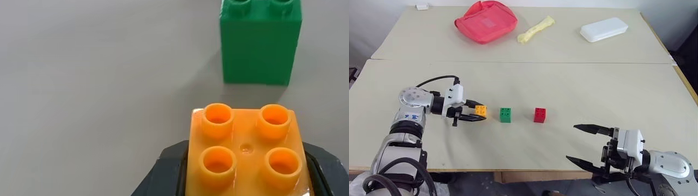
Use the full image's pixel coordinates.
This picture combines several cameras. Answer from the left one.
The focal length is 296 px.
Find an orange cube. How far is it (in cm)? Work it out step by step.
Location: (247, 174)
Endpoints: (187, 179), (310, 181)
Apparent size = √((310 - 187)² + (181 - 179)²) = 123 px
Real size ≈ 3.1 cm
Distance from the camera = focal length · real size / apparent size = 296 · 3.1 / 123 = 7.5 cm
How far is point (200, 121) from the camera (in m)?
0.087
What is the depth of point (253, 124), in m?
0.086
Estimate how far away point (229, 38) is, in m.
0.120
